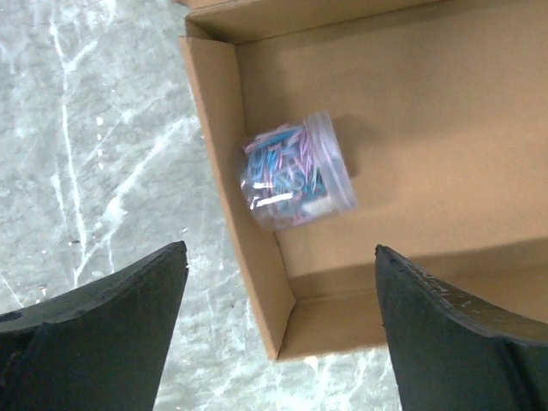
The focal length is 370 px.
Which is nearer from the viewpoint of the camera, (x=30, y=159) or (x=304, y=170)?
(x=304, y=170)

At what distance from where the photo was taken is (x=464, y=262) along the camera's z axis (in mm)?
248

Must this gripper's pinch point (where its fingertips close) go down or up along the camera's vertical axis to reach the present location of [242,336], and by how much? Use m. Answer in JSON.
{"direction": "down", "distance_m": 0.084}

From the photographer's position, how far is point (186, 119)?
240 mm

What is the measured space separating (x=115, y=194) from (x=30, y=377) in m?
0.213

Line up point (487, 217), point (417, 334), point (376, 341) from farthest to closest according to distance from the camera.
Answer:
point (487, 217) → point (376, 341) → point (417, 334)

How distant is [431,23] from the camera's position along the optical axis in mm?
206

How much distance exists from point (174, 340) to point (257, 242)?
13.5 cm

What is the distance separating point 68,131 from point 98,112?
0.084ft

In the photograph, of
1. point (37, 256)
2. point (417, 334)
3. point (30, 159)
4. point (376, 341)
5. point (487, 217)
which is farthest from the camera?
point (37, 256)

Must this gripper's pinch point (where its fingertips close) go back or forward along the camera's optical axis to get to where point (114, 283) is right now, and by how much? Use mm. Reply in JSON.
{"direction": "back", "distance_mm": 49}

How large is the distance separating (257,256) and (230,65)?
0.109m

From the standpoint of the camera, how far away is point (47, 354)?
0.068 meters

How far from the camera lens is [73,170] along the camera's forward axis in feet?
0.852

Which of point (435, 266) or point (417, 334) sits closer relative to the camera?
point (417, 334)

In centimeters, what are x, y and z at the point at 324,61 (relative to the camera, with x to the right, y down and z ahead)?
(3.1, -8.6, 21.9)

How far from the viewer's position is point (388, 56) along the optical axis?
0.702 ft

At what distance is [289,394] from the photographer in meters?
0.303

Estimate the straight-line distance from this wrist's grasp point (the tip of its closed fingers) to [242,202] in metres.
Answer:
0.061

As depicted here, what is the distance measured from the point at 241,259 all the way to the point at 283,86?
10.7cm

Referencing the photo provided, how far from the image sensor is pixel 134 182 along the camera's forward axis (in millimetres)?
258

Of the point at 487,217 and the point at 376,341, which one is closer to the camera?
the point at 376,341

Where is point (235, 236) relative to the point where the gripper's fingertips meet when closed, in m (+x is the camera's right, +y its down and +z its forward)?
(-0.022, -0.002, 0.042)

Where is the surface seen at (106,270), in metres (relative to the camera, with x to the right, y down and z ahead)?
(-0.125, 0.048, 0.282)

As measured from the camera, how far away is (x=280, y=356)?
0.220 metres

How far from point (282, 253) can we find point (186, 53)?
14.5 centimetres

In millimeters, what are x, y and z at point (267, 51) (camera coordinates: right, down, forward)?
(-4, -91, 220)
